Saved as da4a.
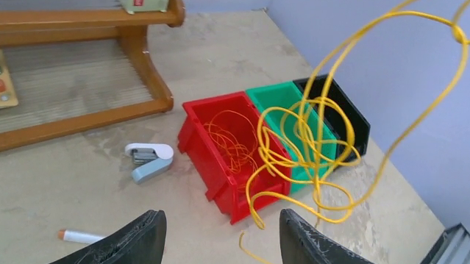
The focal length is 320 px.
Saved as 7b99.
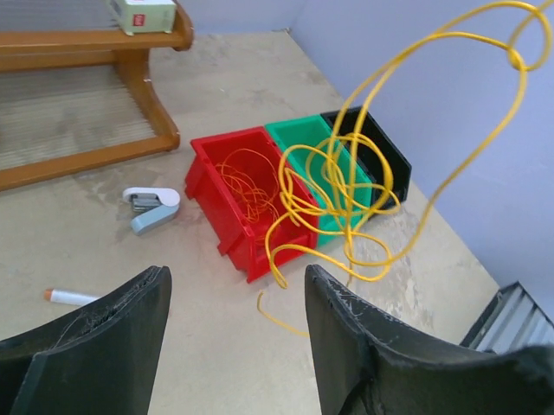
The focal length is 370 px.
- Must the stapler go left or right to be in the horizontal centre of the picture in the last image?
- right
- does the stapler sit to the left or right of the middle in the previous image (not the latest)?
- left
